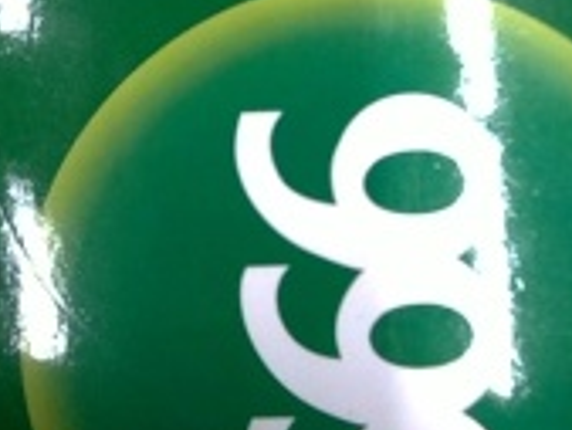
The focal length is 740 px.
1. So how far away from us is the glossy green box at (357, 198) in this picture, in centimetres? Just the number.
6.2
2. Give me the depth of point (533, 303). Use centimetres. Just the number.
6.3
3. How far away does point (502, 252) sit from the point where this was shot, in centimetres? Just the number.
6.3
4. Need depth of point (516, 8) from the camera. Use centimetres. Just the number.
6.1
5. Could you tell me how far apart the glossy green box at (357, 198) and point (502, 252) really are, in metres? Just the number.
0.013
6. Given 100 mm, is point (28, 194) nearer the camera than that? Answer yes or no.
yes
